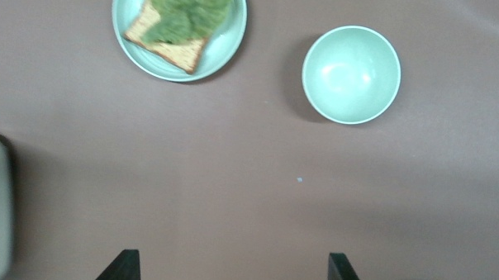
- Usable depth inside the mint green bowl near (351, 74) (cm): 4
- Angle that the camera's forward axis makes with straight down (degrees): 4
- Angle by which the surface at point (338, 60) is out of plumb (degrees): 70
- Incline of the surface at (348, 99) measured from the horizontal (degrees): 14
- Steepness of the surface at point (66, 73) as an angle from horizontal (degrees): 0
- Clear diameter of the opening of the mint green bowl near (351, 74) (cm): 13
